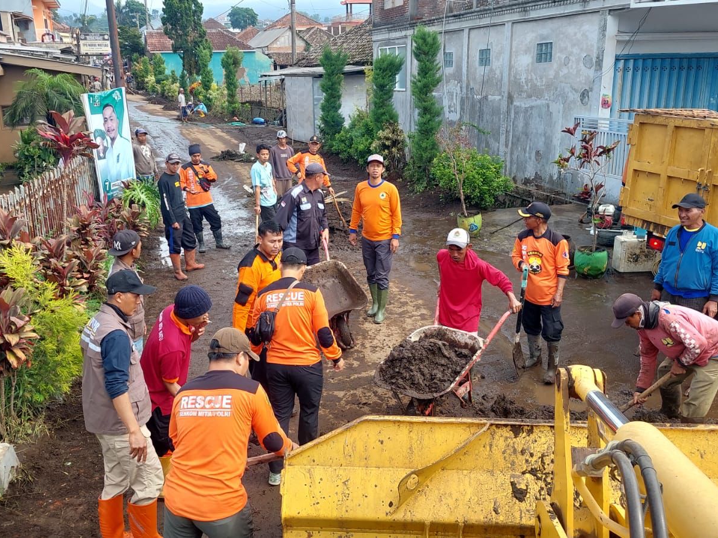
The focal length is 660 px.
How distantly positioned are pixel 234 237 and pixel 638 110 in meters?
7.44

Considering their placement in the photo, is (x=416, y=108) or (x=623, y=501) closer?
(x=623, y=501)

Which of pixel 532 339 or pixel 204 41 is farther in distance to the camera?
pixel 204 41

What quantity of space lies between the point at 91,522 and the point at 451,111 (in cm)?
1601

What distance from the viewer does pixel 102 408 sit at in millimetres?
4024

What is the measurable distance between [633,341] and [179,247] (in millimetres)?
6558

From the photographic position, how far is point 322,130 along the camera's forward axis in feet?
77.2

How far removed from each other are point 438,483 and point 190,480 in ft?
4.67

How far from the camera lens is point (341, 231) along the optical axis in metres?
13.1

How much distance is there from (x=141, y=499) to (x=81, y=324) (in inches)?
79.9

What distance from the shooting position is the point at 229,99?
34757mm

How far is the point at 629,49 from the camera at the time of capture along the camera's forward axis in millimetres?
12741

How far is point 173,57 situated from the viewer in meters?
61.1

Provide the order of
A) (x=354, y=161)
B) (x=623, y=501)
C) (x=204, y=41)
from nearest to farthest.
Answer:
1. (x=623, y=501)
2. (x=354, y=161)
3. (x=204, y=41)

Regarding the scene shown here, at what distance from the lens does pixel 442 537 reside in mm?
3746

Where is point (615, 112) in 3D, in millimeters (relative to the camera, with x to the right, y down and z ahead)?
(4995, -3062, 12962)

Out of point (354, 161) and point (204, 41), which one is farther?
point (204, 41)

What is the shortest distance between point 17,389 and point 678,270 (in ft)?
19.9

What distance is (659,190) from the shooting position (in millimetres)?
8062

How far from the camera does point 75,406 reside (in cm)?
609

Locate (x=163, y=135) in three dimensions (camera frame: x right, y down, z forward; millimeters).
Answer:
(-8313, -5668, 27552)

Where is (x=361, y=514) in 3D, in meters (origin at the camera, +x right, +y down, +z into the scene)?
(0.02, 1.39, 3.72)

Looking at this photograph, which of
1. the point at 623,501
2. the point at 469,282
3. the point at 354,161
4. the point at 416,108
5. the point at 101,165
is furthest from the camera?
the point at 354,161
